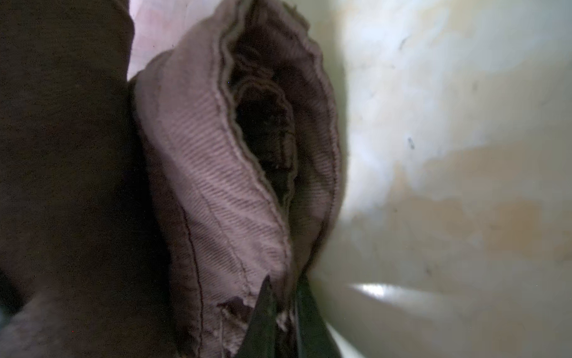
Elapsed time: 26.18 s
> need distance the stitched hem seen at column 224, row 185 to point column 501, row 155
Report lengths in mm.
72 millimetres
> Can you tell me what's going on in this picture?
A dusty mauve-brown piece of folded fabric with stitched edges is seen close up at the dark tips of a gripper, beside a pale, shiny surface.
> Could you tell me how far apart point column 80, row 322 and point column 191, row 62 really are? Report lengths in mm.
96 millimetres
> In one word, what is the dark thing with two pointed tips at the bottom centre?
Gripper
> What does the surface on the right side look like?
Pale, glossy, marble-like surface
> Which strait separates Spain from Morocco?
The Strait of Gibraltar
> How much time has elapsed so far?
The elapsed time is 26.18 seconds.
